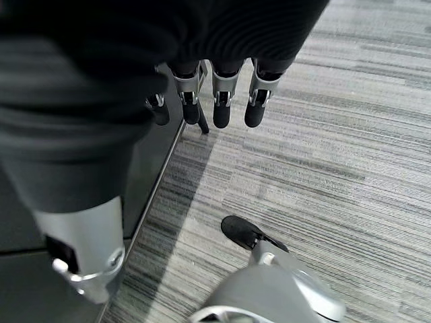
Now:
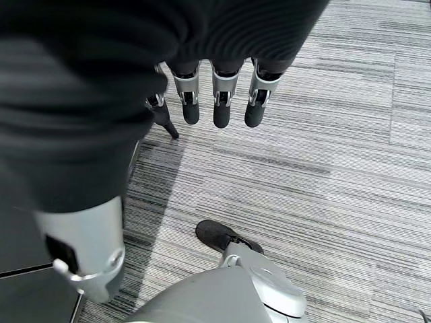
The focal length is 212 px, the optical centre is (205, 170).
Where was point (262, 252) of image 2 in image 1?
[288, 253]
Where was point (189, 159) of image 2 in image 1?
[218, 154]
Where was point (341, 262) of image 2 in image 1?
[370, 271]
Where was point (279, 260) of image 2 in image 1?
[304, 262]
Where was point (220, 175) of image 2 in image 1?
[248, 173]
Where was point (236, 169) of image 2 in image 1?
[265, 168]
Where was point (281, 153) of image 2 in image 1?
[313, 154]
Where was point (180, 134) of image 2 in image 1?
[210, 130]
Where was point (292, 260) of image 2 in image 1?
[318, 264]
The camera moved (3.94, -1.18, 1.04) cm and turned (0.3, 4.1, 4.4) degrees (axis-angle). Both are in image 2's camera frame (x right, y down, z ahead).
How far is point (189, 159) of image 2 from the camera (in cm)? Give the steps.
Same point in image 1: (218, 154)
Lens distortion: small
Corrected for the turn = (218, 154) rotated by (-0.3, -4.1, -4.4) degrees = (202, 155)
Disparity in x = 202 - 189 = 13 px
Pixels from centre = 202 - 205 = -3 px
Depth = (focal length * move right - pixels from centre * move ahead) / disparity = (212 * 3.94 - (-3) * 1.04) / 13 = (835.28 - (-3.12)) / 13 = 838.4 / 13 = 64.5 cm
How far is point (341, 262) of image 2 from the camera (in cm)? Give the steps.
Same point in image 1: (370, 271)
Lens distortion: small
Corrected for the turn = (370, 271) rotated by (-0.3, -4.1, -4.4) degrees = (354, 255)
Disparity in x = 354 - 341 = 13 px
Pixels from centre = 354 - 205 = 149 px
Depth = (focal length * move right - pixels from centre * move ahead) / disparity = (212 * 3.94 - 149 * 1.04) / 13 = (835.28 - 154.96) / 13 = 680.32 / 13 = 52.3 cm
